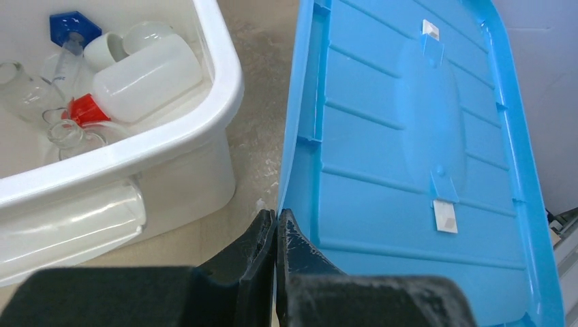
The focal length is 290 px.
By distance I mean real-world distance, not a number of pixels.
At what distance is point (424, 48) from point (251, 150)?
199 mm

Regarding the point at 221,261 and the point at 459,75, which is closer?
the point at 221,261

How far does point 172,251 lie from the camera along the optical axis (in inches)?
11.23

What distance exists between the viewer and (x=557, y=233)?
31.8 cm

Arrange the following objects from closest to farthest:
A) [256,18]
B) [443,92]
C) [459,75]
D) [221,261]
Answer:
1. [221,261]
2. [443,92]
3. [459,75]
4. [256,18]

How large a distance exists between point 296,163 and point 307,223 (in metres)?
0.03

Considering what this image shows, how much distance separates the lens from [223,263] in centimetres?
8.0

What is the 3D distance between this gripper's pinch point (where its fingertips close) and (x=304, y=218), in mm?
17

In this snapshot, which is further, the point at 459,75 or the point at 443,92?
the point at 459,75

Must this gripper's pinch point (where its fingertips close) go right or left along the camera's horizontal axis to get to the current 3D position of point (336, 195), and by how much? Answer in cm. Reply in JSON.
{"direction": "right", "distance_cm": 3.2}

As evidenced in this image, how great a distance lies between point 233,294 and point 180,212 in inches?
9.15

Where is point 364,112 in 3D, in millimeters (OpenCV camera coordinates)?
(47, -35, 193)

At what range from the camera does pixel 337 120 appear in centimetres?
18.3

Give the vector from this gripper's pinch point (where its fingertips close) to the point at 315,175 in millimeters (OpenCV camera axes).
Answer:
(20, -19, 19)

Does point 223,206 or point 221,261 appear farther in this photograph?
point 223,206

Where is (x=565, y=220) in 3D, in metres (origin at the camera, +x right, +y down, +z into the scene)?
(0.311, 0.061, 0.332)

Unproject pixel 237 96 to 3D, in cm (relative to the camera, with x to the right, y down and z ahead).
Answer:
(-2.9, -3.6, 15.1)

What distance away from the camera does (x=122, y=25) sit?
372 millimetres

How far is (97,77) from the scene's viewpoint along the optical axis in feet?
1.00

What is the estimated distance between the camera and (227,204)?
0.31 m

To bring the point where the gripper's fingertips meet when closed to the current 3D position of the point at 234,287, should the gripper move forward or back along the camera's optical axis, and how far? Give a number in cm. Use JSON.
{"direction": "back", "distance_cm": 10.5}

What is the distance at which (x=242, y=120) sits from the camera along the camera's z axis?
1.155 feet

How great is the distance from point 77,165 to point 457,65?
0.949ft

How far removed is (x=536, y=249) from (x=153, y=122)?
378mm

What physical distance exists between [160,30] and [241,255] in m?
0.38

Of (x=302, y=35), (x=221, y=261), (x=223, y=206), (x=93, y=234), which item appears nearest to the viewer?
(x=221, y=261)

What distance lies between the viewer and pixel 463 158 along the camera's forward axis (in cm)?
22.5
